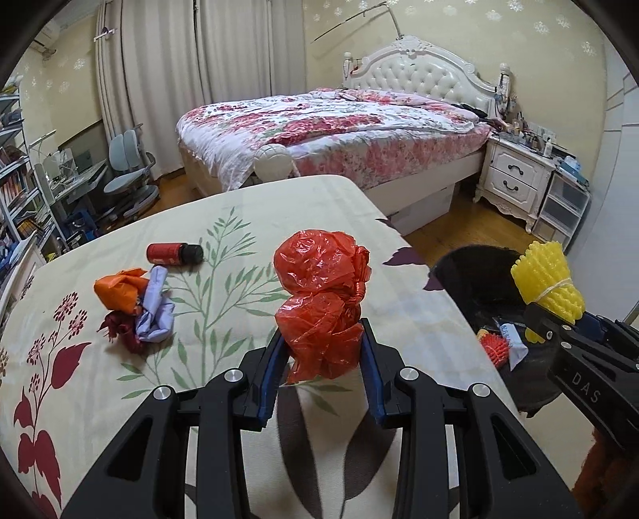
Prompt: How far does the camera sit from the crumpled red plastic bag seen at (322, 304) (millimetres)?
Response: Close to 99 millimetres.

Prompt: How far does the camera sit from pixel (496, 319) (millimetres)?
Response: Close to 353 millimetres.

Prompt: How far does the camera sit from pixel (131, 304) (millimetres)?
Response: Close to 151 millimetres.

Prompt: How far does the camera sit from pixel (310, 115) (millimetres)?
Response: Close to 800 millimetres.

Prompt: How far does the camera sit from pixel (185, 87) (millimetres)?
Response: Close to 1749 millimetres.

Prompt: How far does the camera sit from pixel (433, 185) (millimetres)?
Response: Close to 1107 millimetres.

